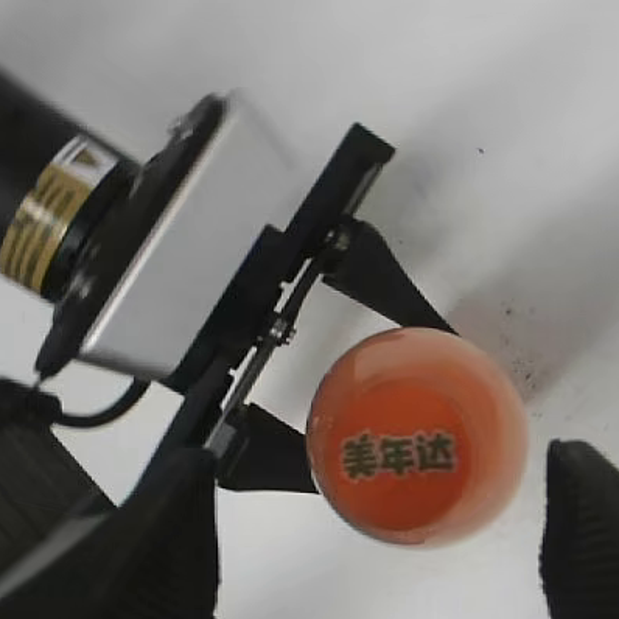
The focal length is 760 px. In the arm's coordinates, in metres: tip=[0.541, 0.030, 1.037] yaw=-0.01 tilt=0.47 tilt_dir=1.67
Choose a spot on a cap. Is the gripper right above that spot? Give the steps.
Cap: at (417, 437)
Where the gripper would land: (389, 480)
Gap right in the image ≈ 0.006 m
Gap up in the image ≈ 0.008 m
Image right, in the arm's axes = (cos(yaw), sin(yaw)) = (cos(-0.01), sin(-0.01)) = (1.000, -0.010)
Image up, in the arm's axes = (-sin(yaw), cos(yaw)) = (0.010, 1.000)
Move = gap right * image right + gap up * image up = 0.006 * (1.000, -0.010) + 0.008 * (0.010, 1.000) = (0.006, 0.008) m
Goal = tip + move = (0.541, 0.030) + (0.006, 0.008) = (0.547, 0.038) m
Distance to move = sqrt(0.006^2 + 0.008^2) = 0.010 m
Lined up (within 0.02 m)? 0.010 < 0.02, so yes
